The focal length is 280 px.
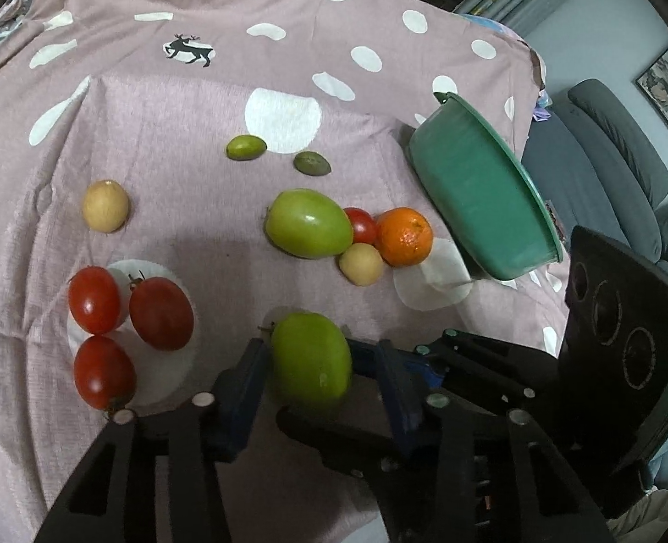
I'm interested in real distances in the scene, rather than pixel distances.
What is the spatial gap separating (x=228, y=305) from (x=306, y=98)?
0.620 ft

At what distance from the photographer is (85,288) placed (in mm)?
80

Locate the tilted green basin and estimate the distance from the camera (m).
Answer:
(476, 200), 0.194 m

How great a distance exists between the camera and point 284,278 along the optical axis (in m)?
0.160

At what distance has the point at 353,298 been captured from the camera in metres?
0.178

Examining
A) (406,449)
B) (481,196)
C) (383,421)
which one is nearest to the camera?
(406,449)

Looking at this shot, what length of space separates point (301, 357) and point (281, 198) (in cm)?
8.5

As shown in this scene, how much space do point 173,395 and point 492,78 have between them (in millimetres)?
804

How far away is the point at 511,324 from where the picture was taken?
21.4 cm

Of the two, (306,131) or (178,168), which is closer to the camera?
(178,168)

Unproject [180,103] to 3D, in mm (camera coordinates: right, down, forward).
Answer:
(-111, -124, 157)

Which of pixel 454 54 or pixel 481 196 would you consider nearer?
pixel 481 196

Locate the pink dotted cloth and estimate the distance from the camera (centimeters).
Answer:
(164,127), 15.3 centimeters

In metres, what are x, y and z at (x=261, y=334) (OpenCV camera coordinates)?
(-0.037, 0.032, 0.137)

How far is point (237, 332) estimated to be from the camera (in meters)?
0.131

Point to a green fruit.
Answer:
[311, 363]

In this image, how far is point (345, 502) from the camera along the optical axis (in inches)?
4.16

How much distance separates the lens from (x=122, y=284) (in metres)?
0.108

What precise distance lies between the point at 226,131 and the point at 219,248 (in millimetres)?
102

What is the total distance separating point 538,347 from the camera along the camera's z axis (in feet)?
1.007
